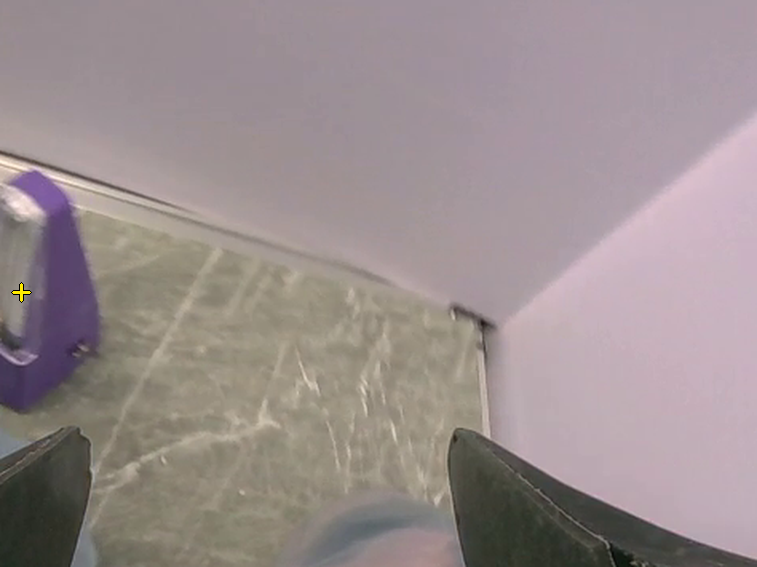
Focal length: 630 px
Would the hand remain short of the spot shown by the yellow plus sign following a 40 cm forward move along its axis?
nope

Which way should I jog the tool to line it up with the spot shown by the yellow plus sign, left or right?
left

